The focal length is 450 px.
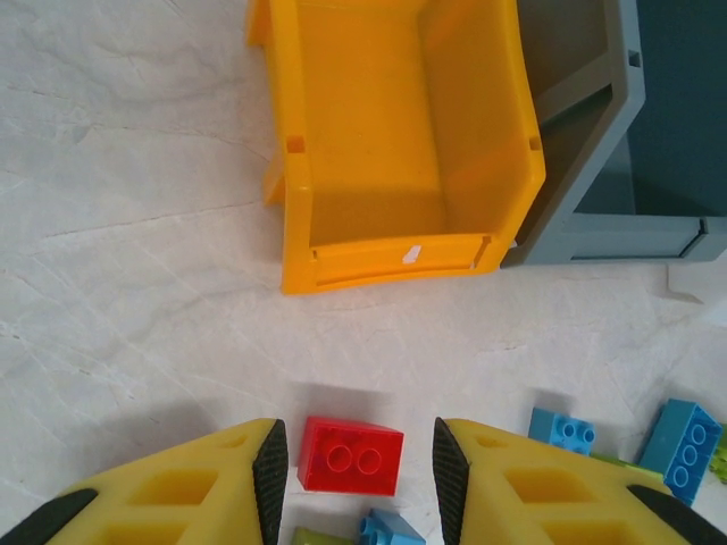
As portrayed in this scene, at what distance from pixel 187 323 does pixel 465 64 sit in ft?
0.65

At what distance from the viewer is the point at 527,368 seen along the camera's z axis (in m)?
0.28

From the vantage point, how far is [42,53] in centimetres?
21.2

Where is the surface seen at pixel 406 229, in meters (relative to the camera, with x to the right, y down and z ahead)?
(0.029, -0.026, 0.264)

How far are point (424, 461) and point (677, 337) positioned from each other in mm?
224

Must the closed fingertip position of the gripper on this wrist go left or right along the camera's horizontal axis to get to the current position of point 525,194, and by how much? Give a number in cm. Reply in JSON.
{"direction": "right", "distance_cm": 7.9}

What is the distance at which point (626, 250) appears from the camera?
0.26 metres

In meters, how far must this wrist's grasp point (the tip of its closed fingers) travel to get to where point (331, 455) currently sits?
0.14

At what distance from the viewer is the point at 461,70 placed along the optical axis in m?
0.24

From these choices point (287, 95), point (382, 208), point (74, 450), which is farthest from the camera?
point (382, 208)

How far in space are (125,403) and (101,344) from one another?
0.03m

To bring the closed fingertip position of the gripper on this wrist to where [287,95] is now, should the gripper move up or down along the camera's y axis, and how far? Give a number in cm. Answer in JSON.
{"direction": "up", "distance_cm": 10.3}

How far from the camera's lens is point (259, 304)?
234mm

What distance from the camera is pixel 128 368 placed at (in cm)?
21.1

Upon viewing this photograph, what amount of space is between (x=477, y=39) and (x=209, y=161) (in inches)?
5.96

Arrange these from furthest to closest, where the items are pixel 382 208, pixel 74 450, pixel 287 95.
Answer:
1. pixel 382 208
2. pixel 74 450
3. pixel 287 95

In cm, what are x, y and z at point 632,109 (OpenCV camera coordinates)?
(11.3, -6.7, 18.1)

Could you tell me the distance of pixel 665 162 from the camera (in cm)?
32.1

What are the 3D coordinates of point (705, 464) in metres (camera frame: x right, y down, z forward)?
(0.233, 0.128, 0.295)

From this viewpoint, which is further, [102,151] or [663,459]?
[663,459]

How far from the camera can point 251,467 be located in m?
0.07

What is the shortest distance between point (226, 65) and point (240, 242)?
0.321 ft

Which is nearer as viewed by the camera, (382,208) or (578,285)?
(382,208)

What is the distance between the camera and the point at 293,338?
0.24 meters

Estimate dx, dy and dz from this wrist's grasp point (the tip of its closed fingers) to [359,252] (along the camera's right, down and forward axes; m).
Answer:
(0.000, -0.045, 0.113)

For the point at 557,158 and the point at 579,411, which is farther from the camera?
the point at 579,411

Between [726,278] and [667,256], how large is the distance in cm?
9.1
